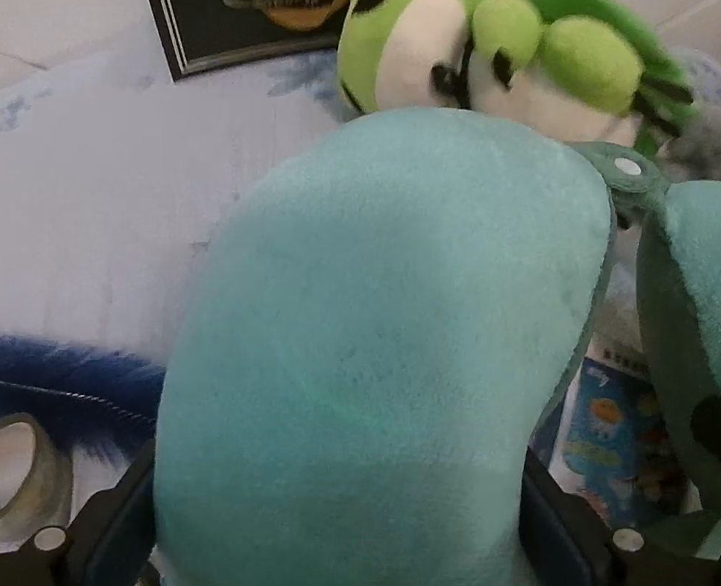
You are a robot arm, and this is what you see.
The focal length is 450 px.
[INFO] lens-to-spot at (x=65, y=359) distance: 21.2 centimetres
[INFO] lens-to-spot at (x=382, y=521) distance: 7.7 centimetres
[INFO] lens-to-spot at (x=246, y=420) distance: 8.4 centimetres
